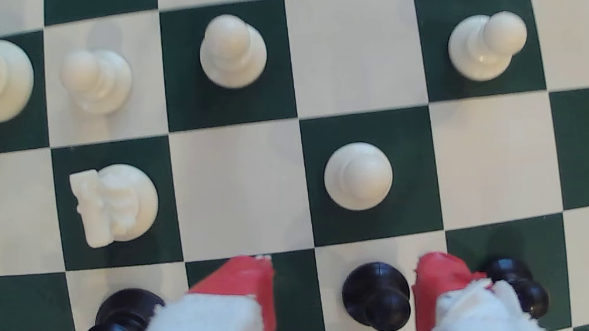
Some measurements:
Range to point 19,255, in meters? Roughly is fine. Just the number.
0.20

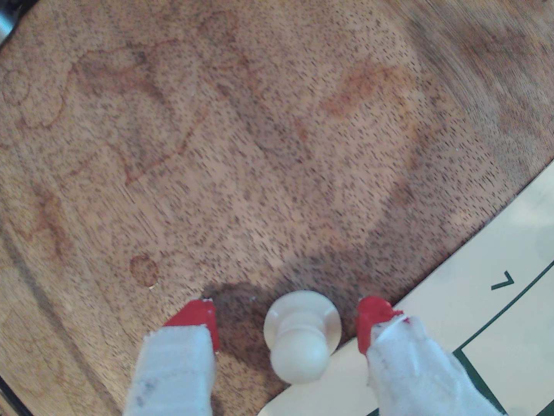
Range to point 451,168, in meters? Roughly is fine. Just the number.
0.11

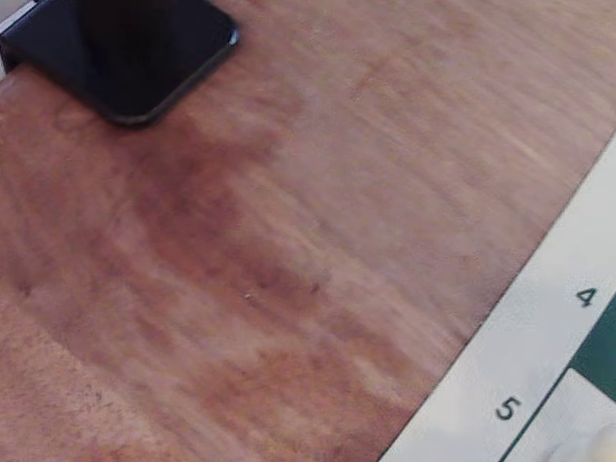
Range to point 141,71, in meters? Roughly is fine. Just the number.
0.26

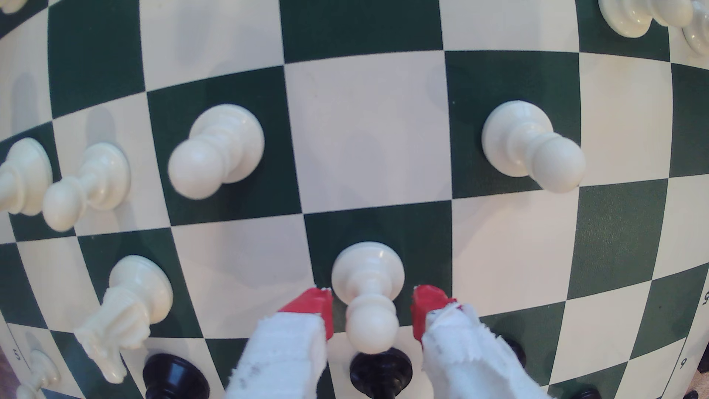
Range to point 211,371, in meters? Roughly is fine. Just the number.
0.13

